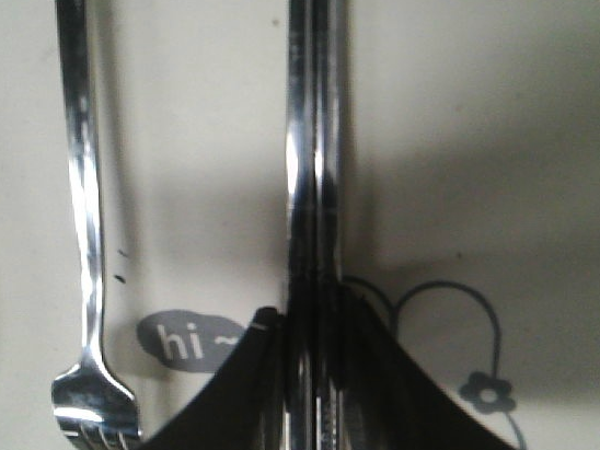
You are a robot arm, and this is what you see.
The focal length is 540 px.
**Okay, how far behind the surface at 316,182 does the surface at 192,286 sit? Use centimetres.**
2 centimeters more distance.

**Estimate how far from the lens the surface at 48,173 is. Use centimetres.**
The camera is 13 centimeters from the surface at 48,173.

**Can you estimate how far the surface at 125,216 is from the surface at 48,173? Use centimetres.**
That's roughly 2 centimeters.

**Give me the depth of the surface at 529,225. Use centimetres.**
It's about 11 centimeters away.

